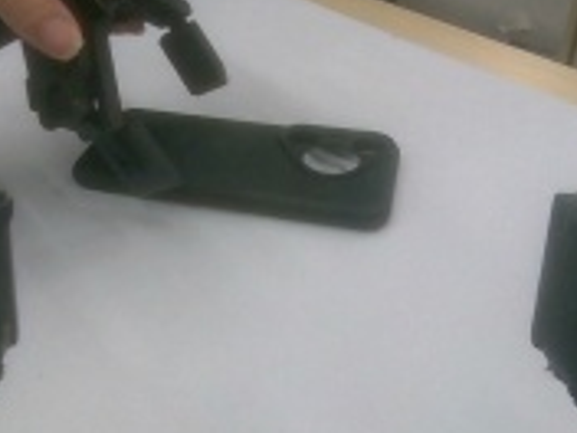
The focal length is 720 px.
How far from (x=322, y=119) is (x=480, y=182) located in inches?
3.97

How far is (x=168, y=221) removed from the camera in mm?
343

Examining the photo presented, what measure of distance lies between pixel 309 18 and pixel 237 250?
11.75 inches

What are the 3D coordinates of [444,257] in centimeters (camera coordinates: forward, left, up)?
(32.9, -6.8, -1.8)

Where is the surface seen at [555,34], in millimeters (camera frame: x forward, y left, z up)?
(2225, -801, 553)

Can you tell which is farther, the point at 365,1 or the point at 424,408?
the point at 365,1

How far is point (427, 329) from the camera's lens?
0.291 metres

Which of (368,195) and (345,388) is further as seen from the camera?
(368,195)

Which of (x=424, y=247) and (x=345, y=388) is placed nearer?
(x=345, y=388)

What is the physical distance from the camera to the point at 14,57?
0.490 metres

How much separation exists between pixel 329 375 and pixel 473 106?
245 mm

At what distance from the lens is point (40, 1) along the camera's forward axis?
27.6 cm

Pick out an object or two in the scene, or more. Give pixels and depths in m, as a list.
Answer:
- case (257,172): 0.359 m

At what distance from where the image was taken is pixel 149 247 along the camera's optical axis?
0.325 m

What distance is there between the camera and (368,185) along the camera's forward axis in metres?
0.354

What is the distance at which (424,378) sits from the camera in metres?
0.271

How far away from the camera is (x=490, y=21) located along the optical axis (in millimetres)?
2359

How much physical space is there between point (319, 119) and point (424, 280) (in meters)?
0.149
